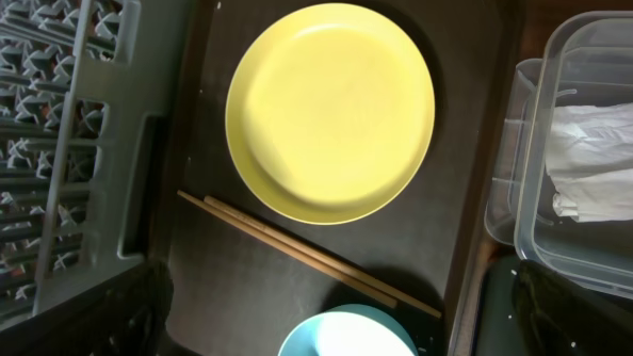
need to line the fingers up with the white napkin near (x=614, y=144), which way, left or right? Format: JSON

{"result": "right"}

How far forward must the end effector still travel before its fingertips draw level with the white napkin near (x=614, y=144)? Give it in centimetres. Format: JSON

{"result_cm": 14.7}

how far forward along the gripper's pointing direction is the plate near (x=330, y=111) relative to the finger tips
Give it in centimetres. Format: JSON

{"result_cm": 22.7}

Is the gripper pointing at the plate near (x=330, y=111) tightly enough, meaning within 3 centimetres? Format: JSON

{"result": true}

